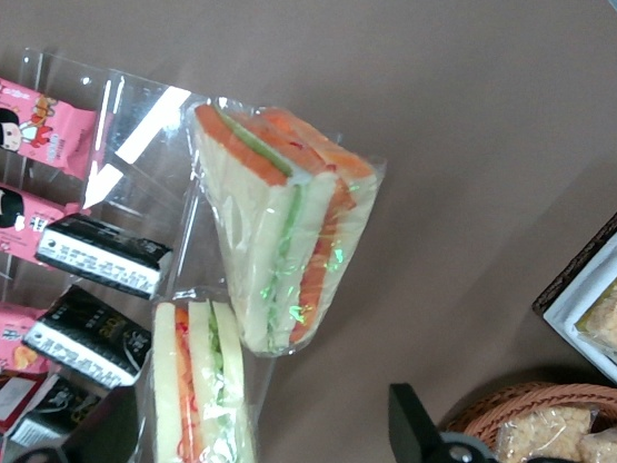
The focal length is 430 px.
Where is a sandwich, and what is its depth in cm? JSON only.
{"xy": [206, 462], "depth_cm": 21.6}
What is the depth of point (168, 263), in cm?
29.0
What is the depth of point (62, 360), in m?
0.28
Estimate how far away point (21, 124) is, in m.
0.31
